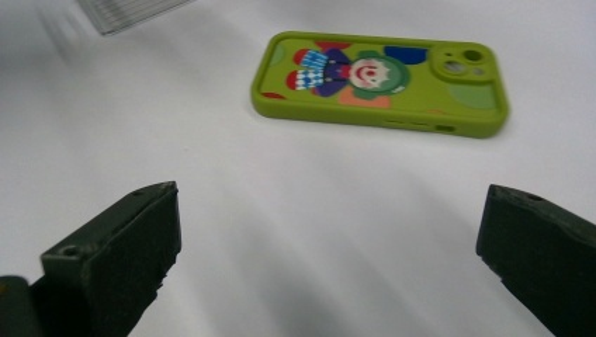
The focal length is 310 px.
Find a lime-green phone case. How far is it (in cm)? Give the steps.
Location: (402, 83)
Edges: (259, 69), (504, 93)
Span in pixels = √((504 − 259)² + (93 − 69)²) = 246 px
True span ≈ 14.8 cm
Distance from the camera = focal length × true span / span in pixels = 310 × 14.8 / 246 = 18.7 cm
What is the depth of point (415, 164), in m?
0.166
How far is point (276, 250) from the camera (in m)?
0.145
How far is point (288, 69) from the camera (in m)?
0.201
